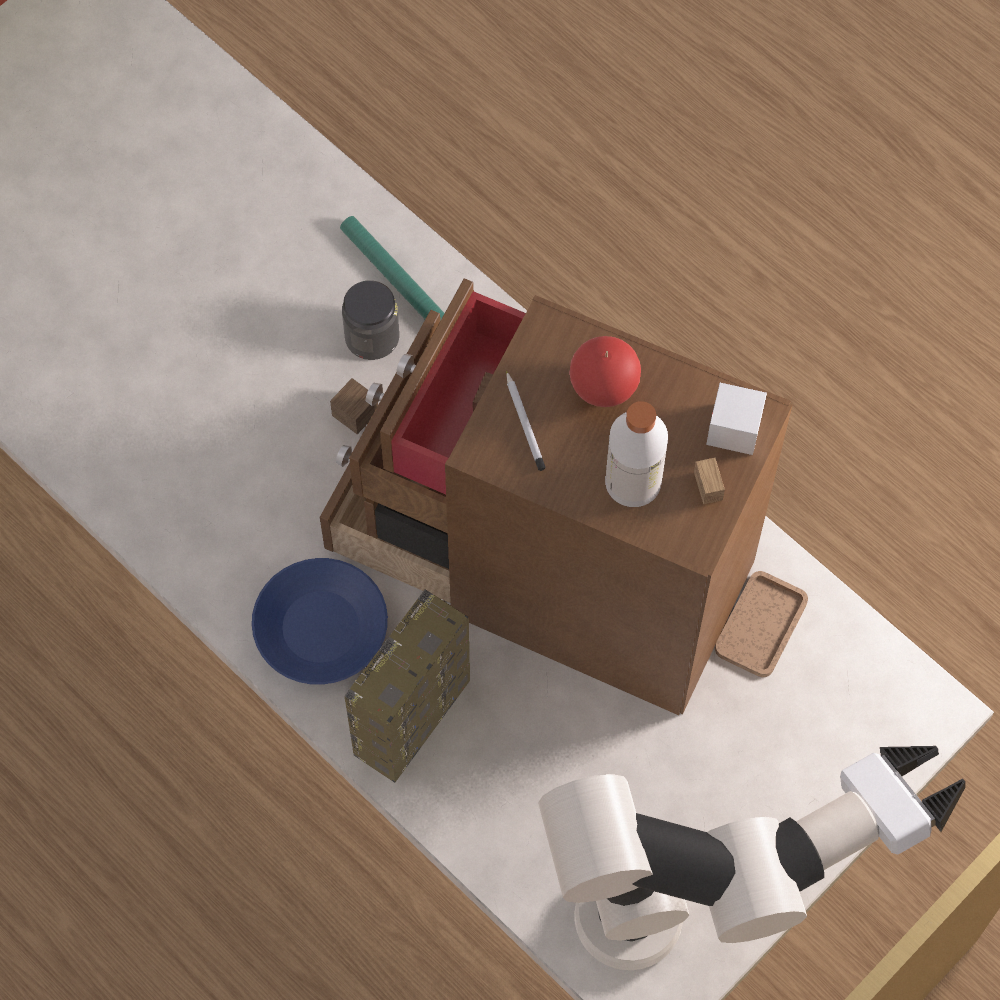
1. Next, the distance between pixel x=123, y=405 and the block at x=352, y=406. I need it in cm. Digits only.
30
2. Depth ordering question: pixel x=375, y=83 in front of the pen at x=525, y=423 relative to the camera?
No.
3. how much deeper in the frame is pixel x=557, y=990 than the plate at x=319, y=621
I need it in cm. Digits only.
58
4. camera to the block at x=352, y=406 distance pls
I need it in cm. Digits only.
316
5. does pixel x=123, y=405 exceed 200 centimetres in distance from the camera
Yes.
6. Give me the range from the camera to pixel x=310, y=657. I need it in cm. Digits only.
306
